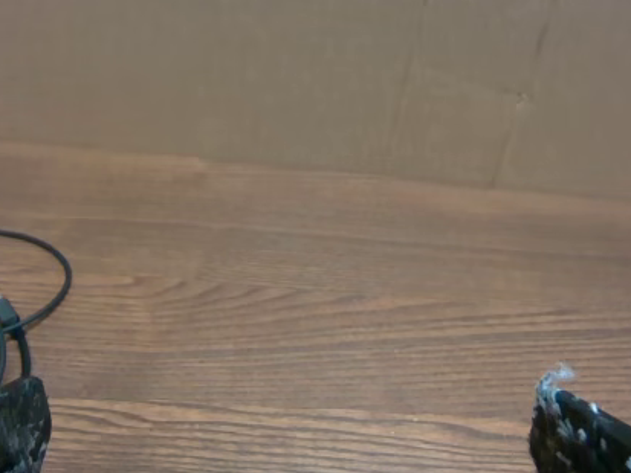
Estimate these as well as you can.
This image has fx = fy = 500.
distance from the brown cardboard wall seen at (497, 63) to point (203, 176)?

36.5 centimeters

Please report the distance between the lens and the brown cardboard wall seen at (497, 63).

58.2 centimeters

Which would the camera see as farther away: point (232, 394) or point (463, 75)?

point (463, 75)

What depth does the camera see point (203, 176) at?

56.2 centimeters

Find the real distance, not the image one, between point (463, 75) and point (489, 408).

40.2 centimeters

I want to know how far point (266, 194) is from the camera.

54.6 centimeters

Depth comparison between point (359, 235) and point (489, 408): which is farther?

point (359, 235)

